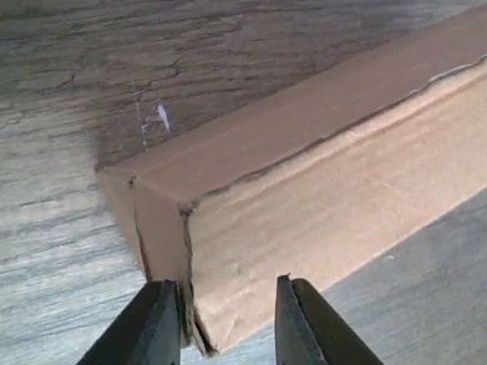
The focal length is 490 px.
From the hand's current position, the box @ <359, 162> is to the right.
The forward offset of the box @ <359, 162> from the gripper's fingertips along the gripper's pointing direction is 0.050 m.
